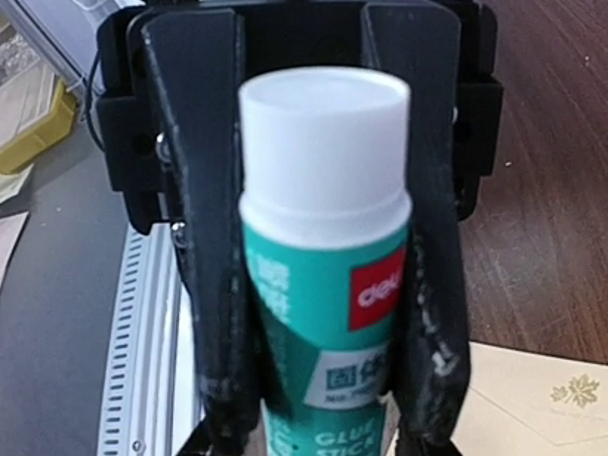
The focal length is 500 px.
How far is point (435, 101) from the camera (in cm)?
8.0
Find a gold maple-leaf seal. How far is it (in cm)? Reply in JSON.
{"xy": [577, 393], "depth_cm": 27.3}
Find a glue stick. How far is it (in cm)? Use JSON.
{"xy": [324, 131], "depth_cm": 4.6}
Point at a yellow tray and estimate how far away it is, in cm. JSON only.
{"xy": [49, 131], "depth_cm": 77.2}
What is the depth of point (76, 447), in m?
0.398
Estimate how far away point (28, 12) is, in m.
0.706
